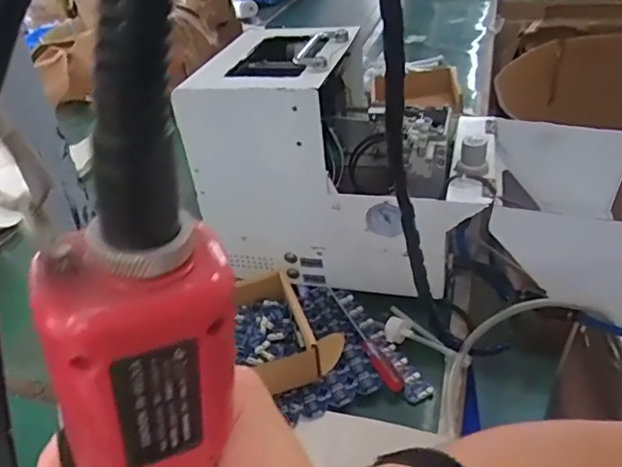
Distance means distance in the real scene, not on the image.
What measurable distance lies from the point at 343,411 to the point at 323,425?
0.081 ft

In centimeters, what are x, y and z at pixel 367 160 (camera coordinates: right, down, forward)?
(7.0, -9.0, 67.2)

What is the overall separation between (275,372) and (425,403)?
15.5cm

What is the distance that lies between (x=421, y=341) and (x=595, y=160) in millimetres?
384

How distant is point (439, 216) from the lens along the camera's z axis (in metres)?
0.576

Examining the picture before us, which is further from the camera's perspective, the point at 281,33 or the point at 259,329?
the point at 281,33

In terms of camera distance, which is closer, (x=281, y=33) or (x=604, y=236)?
(x=604, y=236)

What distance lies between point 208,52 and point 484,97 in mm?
653

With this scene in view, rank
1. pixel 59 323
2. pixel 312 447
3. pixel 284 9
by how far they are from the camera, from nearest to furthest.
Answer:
pixel 59 323 < pixel 312 447 < pixel 284 9

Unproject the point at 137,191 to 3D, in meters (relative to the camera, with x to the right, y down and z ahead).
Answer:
(-0.034, -0.008, 0.105)

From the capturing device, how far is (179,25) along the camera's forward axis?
1.169 meters

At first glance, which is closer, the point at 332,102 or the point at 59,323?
the point at 59,323

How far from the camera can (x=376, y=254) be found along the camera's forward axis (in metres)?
0.640

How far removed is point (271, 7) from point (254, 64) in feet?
3.956

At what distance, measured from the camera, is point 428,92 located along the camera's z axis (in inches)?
44.51

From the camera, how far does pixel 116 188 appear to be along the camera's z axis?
103mm

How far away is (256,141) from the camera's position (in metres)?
0.592

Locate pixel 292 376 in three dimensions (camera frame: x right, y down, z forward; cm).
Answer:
(-1.9, 14.7, 56.0)

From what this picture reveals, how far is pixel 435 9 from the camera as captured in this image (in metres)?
1.870

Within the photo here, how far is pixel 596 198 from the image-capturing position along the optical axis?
0.837 metres

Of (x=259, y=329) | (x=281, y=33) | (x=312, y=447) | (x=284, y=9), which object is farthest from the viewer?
(x=284, y=9)

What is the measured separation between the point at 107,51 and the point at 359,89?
69.5 centimetres

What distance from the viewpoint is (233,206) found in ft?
2.139
